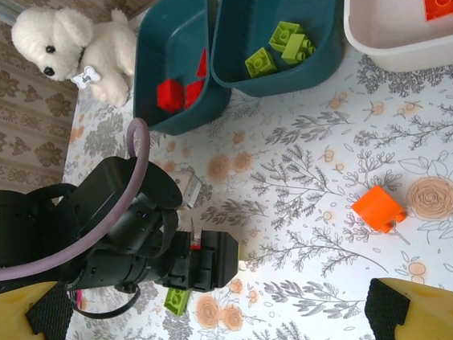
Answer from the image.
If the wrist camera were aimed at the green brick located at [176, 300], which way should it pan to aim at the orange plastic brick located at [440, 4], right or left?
right

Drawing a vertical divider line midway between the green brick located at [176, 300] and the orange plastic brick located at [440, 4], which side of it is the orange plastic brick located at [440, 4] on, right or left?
right

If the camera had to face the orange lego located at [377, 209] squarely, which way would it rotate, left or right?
right

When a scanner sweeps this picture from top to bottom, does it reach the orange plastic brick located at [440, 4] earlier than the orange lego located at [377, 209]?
yes

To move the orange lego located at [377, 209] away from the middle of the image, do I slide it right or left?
right

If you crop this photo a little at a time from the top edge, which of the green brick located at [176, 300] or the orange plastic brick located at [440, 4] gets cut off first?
the orange plastic brick

